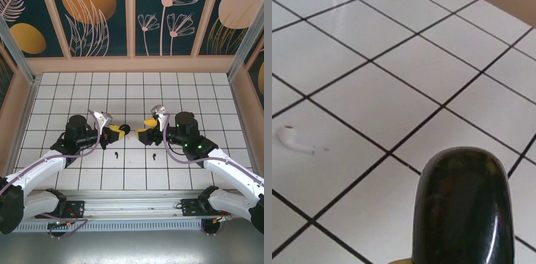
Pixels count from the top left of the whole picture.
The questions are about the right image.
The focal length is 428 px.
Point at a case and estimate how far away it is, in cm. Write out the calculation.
Pixel: (463, 235)
Edge pixels: (411, 260), (513, 260)
Apparent span = 513 - 411 = 102 px
Real span ~ 2.0 cm
Distance from the camera = focal length * real span / apparent span = 428 * 2.0 / 102 = 8.4 cm
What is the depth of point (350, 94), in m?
0.43
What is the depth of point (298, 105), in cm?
39.9
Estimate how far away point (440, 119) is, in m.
0.45
